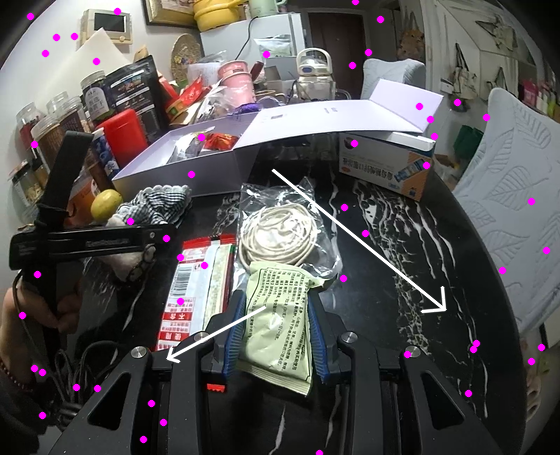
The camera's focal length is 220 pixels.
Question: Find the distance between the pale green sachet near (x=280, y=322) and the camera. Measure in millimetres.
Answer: Approx. 107mm.

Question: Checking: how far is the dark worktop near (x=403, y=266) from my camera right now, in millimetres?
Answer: Approx. 161mm.

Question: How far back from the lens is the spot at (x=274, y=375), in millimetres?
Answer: Approx. 96mm.

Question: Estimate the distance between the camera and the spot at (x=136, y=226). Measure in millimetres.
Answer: Approx. 153mm.

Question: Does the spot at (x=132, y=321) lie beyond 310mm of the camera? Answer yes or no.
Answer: No.

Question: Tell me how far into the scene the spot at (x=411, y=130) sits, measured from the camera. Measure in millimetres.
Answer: Approx. 188mm.

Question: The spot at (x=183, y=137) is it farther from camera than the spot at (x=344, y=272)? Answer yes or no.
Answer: Yes.

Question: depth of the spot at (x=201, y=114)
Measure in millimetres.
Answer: Approx. 411mm.

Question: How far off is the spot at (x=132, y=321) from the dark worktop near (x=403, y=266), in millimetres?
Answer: Approx. 247mm.

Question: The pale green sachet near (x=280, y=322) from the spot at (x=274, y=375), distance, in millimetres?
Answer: Approx. 29mm.

